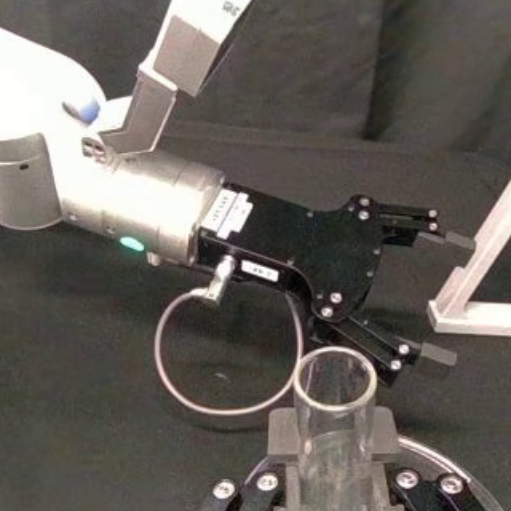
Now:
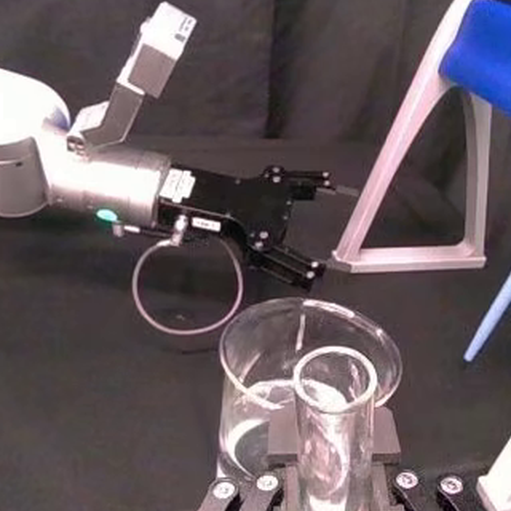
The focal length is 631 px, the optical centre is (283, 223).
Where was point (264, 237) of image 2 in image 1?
[336, 300]
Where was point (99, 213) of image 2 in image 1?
[123, 240]
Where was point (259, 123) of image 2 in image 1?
[358, 121]
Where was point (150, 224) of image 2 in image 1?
[188, 260]
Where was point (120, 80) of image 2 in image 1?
[144, 68]
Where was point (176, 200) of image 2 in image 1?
[222, 235]
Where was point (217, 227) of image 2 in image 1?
[275, 277]
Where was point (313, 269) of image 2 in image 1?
[401, 356]
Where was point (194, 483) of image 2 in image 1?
out of view
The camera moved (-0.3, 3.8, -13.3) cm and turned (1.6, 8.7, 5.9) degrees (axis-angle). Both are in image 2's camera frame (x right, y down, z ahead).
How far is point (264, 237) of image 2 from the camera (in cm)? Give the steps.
Same point in image 1: (336, 300)
Lens distortion: small
With the camera's turn undone = (336, 300) rotated by (-1.6, -8.7, -5.9) degrees = (249, 317)
Disparity in y = 317 - 237 = 80 px
Pixels from centre = 317 - 223 = 94 px
Depth = (focal length * move down - pixels from centre * move ahead) / disparity = (631 * 3.8 - 94 * (-13.3)) / 80 = (2397.8 - (-1250.2)) / 80 = 3648 / 80 = 45.6 cm
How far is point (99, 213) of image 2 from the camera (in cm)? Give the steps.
Same point in image 1: (123, 240)
Lens distortion: small
With the camera's turn undone = (123, 240) rotated by (-1.6, -8.7, -5.9) degrees = (20, 281)
Disparity in x = 20 - 99 = -79 px
Pixels from centre = 20 - 283 = -263 px
Depth = (focal length * move right - pixels from centre * move ahead) / disparity = (631 * (-0.3) - (-263) * (-13.3)) / (-79) = (-189.3 - 3497.9) / (-79) = -3687.2 / (-79) = 46.7 cm
